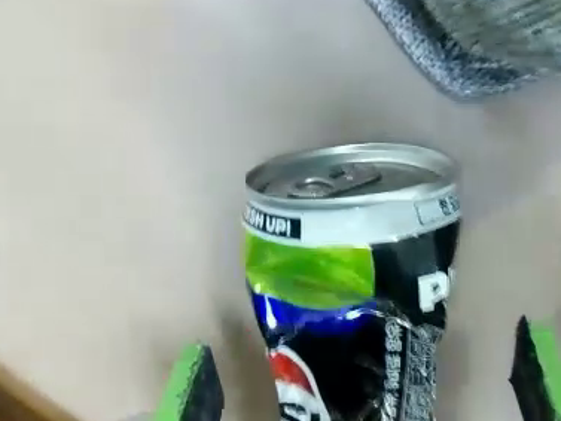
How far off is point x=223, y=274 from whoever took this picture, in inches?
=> I'd estimate 6.8 inches.
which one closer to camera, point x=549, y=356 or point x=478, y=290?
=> It's point x=549, y=356.
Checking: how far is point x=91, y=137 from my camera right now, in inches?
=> I'd estimate 6.5 inches.
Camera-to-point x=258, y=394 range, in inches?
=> Estimated at 7.4 inches.
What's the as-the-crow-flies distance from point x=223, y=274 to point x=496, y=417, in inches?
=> It's about 4.5 inches.
